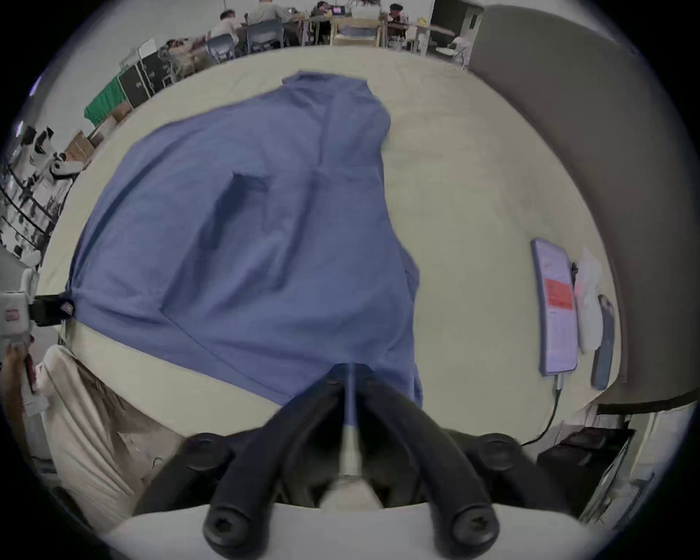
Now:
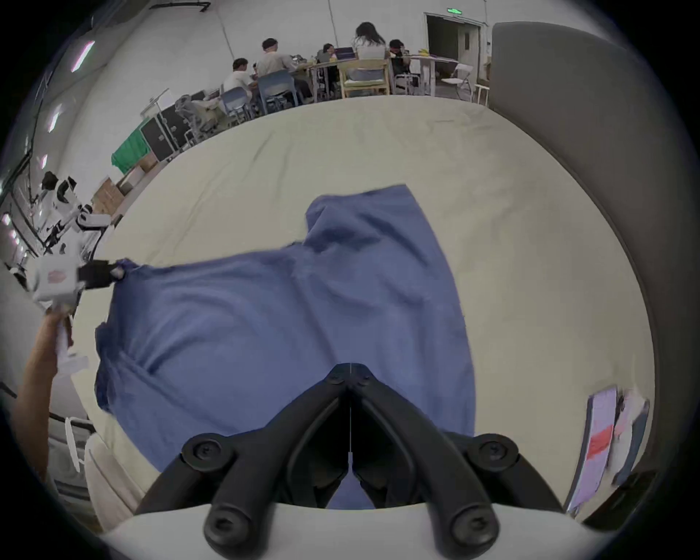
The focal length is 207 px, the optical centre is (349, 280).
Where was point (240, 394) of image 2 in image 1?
[196, 191]
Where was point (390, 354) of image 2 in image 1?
[327, 151]
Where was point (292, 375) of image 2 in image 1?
[245, 167]
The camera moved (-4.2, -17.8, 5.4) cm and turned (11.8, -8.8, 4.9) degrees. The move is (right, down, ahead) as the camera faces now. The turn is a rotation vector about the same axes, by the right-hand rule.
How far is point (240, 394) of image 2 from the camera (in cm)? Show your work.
Same point in image 1: (196, 191)
Lens distortion: too large to triangulate
Depth ≈ 18.9 cm
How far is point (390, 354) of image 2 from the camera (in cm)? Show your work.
Same point in image 1: (327, 151)
Lens distortion: too large to triangulate
Depth ≈ 19.4 cm
